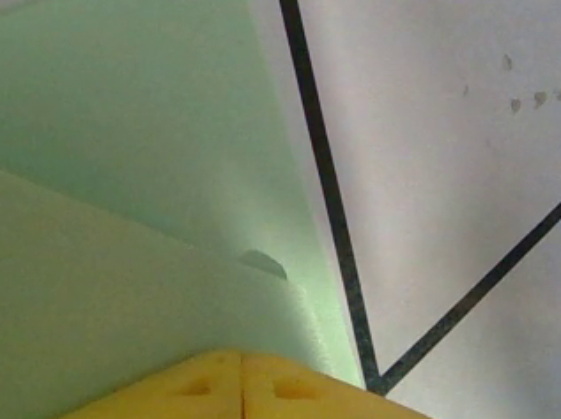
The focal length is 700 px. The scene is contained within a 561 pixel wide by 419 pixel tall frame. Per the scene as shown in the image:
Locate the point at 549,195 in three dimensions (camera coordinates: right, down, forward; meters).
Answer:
(0.063, -0.004, 0.171)

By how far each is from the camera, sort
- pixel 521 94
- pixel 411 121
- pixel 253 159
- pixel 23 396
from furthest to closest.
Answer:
pixel 521 94
pixel 411 121
pixel 253 159
pixel 23 396

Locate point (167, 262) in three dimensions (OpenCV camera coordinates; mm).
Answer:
(-14, 7, 88)

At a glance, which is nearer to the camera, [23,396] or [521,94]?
[23,396]

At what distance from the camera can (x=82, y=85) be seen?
0.260 ft

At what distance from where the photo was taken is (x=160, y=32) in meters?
0.09

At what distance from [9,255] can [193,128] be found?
0.099ft

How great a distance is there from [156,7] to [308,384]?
0.162 ft

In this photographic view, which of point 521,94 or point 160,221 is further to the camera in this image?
point 521,94

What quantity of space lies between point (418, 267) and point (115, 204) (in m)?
0.07

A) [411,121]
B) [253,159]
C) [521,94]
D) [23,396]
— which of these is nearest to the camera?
[23,396]

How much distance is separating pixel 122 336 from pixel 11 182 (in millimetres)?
23

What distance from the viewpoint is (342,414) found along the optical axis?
0.08 m

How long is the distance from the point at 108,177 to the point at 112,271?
11 mm

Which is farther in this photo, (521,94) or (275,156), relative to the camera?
(521,94)

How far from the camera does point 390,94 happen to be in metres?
0.12

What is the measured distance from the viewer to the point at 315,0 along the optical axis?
107 mm

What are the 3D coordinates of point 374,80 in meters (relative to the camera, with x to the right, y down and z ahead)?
(0.016, -0.022, 0.119)

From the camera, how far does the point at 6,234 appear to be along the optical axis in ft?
0.24

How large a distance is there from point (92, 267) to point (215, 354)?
0.02 metres

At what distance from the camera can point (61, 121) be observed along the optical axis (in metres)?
0.08

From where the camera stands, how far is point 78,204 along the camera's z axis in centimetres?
7.9

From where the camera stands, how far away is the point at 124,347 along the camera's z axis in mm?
84
